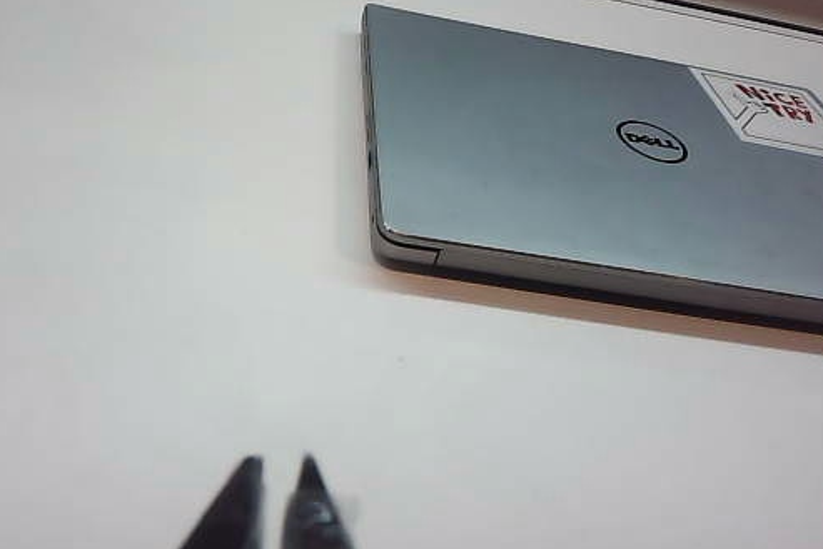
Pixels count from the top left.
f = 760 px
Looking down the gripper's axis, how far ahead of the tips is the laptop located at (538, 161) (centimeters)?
Approx. 28 centimeters

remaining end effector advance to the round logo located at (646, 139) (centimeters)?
Approx. 33 centimeters

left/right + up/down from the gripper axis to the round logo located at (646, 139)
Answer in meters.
Right: 0.17 meters; down: 0.11 meters

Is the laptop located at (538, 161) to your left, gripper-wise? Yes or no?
No

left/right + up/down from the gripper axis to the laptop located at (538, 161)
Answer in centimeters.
Right: 10 centimeters; down: 10 centimeters

